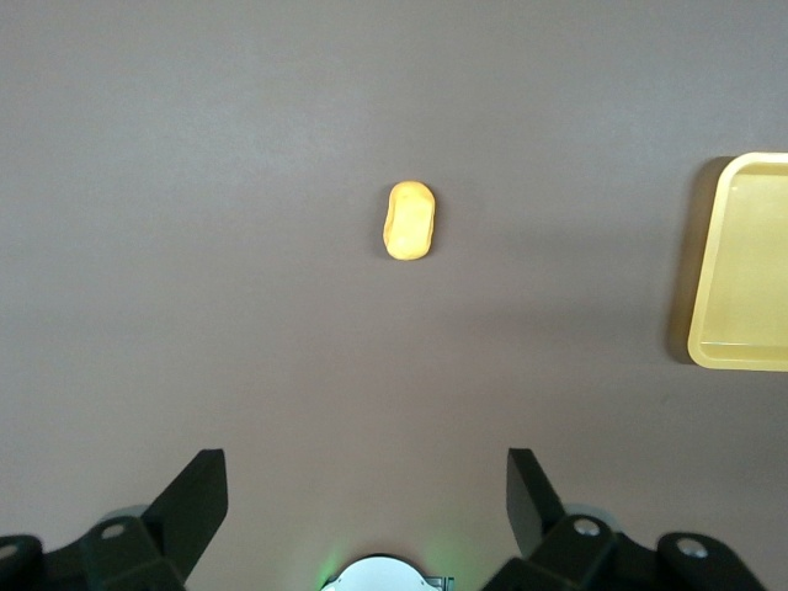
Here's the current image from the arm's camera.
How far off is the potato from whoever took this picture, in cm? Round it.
about 55 centimeters
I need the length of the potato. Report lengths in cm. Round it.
about 9 centimeters
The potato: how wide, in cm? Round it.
about 6 centimeters
